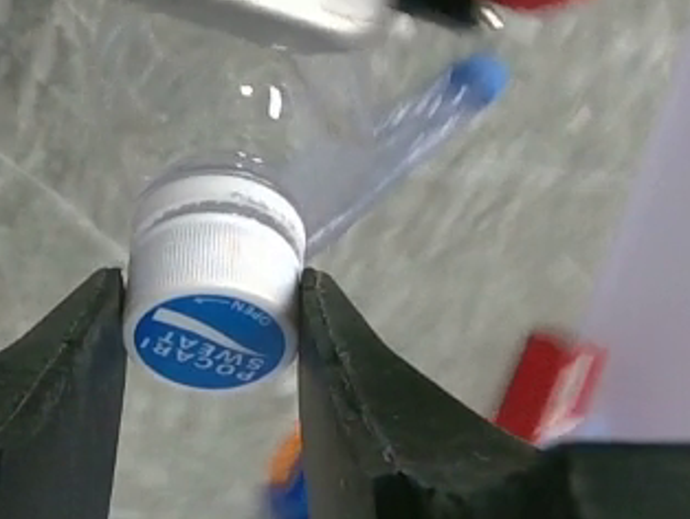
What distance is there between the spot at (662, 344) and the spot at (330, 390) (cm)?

66 cm

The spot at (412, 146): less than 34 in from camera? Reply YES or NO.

YES

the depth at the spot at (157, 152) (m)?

0.45 m

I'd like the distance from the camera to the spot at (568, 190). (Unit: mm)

675 mm

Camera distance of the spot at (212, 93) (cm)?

46 cm

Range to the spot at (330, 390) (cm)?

10 cm

